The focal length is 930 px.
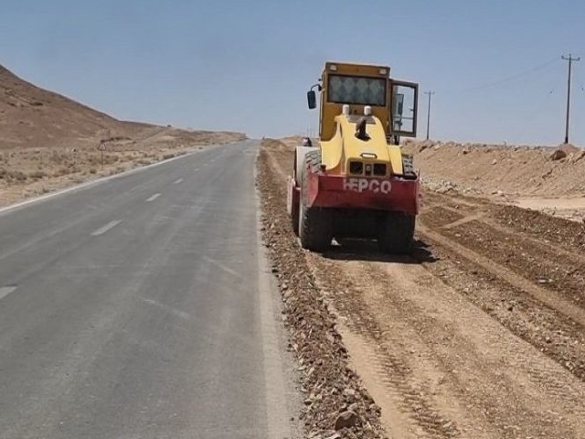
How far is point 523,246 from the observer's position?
55.6ft

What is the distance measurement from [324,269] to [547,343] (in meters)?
5.49

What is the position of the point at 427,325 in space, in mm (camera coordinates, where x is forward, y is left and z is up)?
(9956, -1454, -1140)

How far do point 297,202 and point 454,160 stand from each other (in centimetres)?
3432

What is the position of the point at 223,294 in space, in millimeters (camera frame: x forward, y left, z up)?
(11373, 827, -901)

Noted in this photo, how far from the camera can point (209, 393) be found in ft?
23.1

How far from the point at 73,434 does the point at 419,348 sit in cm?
380

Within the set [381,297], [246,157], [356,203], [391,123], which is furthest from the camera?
[246,157]

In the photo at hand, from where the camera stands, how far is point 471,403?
22.8 feet

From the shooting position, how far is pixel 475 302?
11372 mm

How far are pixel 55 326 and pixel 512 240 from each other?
36.2ft

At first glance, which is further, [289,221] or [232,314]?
[289,221]

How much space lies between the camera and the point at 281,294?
38.0 feet

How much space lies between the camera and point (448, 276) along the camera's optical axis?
13.5 m

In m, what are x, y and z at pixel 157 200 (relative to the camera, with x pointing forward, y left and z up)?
(25.85, 3.66, 0.51)

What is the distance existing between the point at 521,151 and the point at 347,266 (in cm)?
3022

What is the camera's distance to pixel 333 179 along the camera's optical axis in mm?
15299

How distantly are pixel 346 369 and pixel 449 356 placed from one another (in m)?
1.21

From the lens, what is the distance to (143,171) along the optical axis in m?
44.4

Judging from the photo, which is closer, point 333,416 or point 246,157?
point 333,416

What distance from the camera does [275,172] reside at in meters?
45.7

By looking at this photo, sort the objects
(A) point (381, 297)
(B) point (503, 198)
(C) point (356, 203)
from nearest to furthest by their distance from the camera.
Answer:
(A) point (381, 297), (C) point (356, 203), (B) point (503, 198)

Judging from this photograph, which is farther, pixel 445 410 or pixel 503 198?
pixel 503 198
